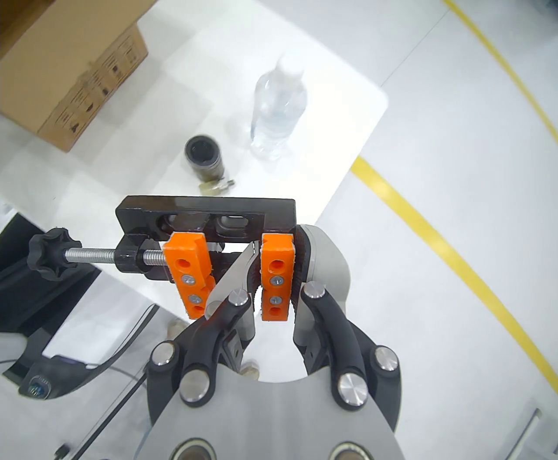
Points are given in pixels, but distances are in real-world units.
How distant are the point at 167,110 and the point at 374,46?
1.45 metres

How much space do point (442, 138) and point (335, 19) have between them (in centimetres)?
95.0

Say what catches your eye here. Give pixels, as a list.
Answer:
- black metal screw clamp [204, 212]

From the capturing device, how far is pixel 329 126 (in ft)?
1.38

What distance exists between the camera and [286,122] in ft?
0.92

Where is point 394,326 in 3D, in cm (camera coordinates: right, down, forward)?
(59.8, 45.6, 106.3)

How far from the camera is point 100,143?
14.10 inches

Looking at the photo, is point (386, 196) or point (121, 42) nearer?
point (121, 42)

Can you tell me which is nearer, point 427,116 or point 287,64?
point 287,64

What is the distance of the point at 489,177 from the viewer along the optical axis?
4.076 feet

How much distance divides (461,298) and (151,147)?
1553 millimetres

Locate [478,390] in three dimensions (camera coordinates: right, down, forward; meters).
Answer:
(1.153, 0.868, 1.128)

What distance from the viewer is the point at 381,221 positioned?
109.9cm

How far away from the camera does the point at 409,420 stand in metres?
1.04

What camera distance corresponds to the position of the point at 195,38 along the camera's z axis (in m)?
0.39

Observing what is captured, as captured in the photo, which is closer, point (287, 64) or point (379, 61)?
point (287, 64)

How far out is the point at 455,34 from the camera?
1.29 meters

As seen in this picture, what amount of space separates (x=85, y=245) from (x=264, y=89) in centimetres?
37.5
